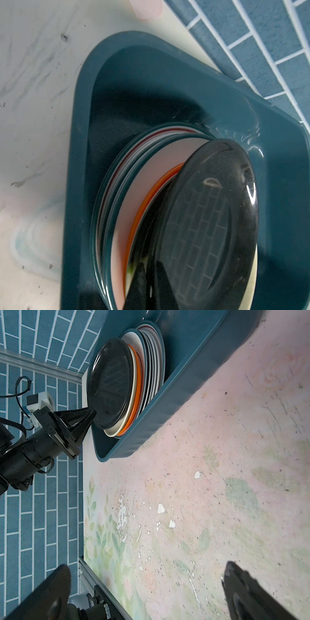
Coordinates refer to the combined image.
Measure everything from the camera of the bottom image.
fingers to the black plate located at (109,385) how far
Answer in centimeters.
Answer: 31.8 centimeters away.
